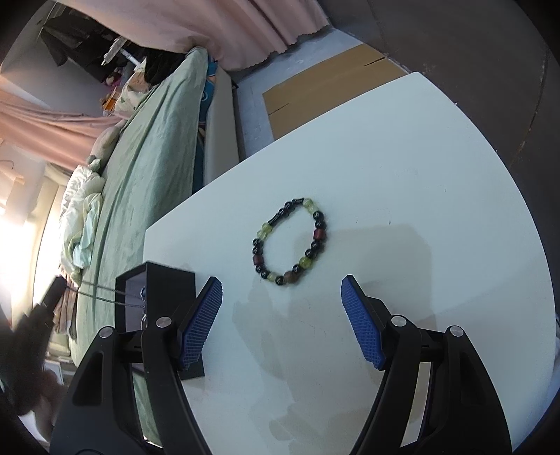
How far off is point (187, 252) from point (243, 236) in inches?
3.45

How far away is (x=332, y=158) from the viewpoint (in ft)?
0.56

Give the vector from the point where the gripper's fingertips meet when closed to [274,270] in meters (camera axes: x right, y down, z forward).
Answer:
(-0.006, 0.000, 0.039)

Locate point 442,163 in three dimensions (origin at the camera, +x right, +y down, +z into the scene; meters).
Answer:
(0.117, -0.044, 0.118)

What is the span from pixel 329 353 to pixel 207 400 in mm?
149

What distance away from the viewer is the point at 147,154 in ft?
1.63

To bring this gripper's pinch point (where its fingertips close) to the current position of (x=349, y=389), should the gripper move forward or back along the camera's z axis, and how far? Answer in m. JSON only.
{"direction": "back", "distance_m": 0.022}

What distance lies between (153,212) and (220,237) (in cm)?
25.0

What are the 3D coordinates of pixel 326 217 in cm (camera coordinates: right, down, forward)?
(3.4, -0.5, 15.9)

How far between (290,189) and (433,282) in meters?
0.14

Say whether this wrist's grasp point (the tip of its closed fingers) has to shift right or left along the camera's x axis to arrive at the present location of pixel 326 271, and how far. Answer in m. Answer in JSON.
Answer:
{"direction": "right", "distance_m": 0.031}

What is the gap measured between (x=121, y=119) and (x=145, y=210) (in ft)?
5.18

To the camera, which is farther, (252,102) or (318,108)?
(252,102)

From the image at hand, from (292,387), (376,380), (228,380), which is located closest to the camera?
(376,380)

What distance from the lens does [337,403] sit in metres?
0.11

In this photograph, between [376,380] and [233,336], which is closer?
[376,380]

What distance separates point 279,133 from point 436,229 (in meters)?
0.89

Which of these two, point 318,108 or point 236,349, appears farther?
point 318,108

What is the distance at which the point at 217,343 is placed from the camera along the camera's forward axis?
175 millimetres

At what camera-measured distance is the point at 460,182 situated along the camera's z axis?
0.11 metres

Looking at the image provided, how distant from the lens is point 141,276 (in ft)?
0.67

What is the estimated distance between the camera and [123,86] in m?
1.10

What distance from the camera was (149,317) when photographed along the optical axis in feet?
0.49

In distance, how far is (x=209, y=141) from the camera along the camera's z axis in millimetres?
675

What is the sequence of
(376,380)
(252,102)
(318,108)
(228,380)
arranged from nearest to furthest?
1. (376,380)
2. (228,380)
3. (318,108)
4. (252,102)

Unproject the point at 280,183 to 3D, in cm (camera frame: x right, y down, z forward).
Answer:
(0.0, -3.7, 19.3)

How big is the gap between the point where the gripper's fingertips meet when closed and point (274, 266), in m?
0.04
